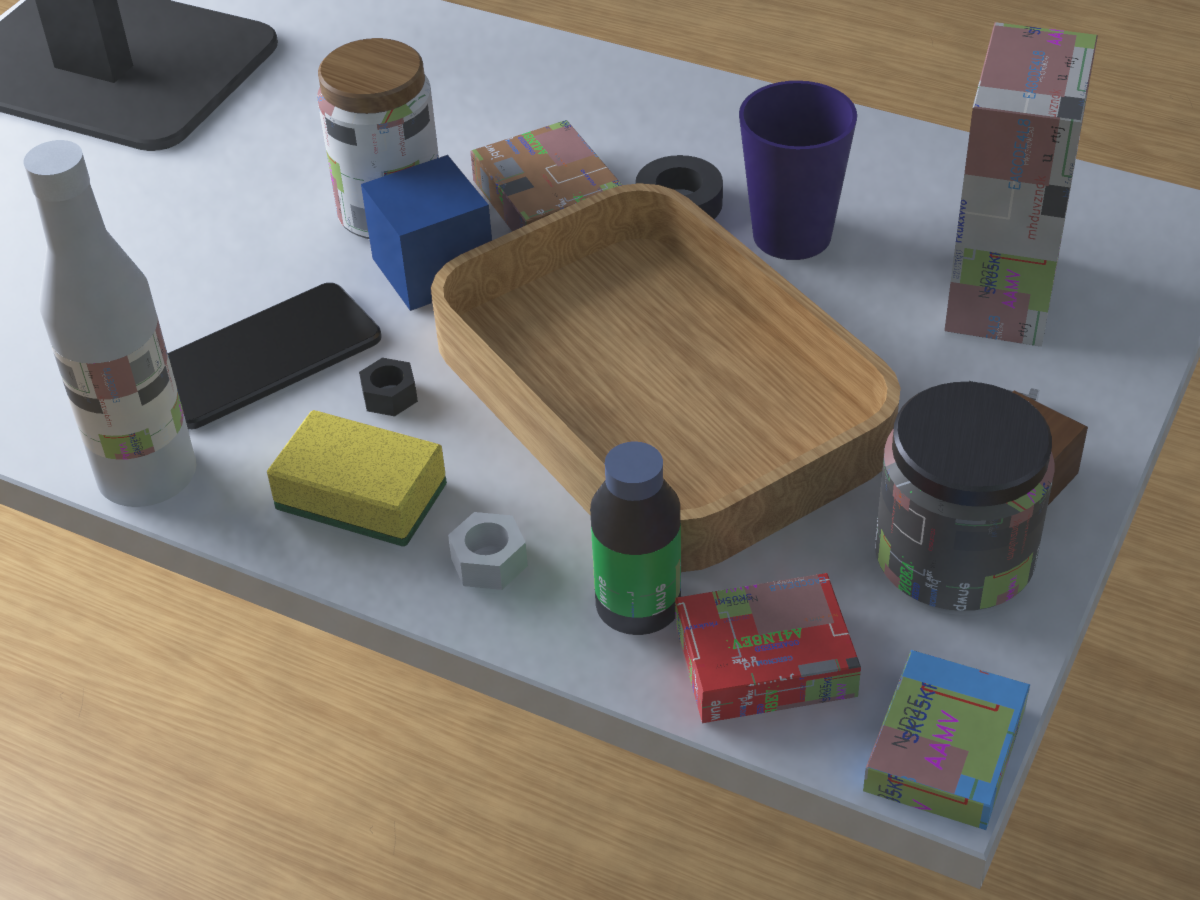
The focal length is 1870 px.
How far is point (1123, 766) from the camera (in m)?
1.767
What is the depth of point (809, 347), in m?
1.157
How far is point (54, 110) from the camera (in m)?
1.377
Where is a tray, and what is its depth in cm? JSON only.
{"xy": [667, 364], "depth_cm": 116.9}
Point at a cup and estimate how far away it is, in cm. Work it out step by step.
Pixel: (795, 174)
Opposite edges: (798, 80), (798, 259)
Apparent span = 259 - 80 = 179 px
Actual span ≈ 11.6 cm
Distance from the camera = focal length * actual span / apparent span = 1870 * 11.6 / 179 = 121.2 cm
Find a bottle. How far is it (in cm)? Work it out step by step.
Pixel: (636, 542)
Opposite edges: (592, 538), (680, 538)
Apparent span = 680 - 592 = 88 px
Actual span ≈ 4.6 cm
Distance from the camera = focal length * actual span / apparent span = 1870 * 4.6 / 88 = 97.8 cm
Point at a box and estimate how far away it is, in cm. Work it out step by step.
Pixel: (766, 647)
Opposite edges: (685, 661), (848, 633)
Apparent span = sqrt((848 - 685)^2 + (661 - 633)^2) = 165 px
Actual span ≈ 8.7 cm
Distance from the camera = focal length * actual span / apparent span = 1870 * 8.7 / 165 = 98.6 cm
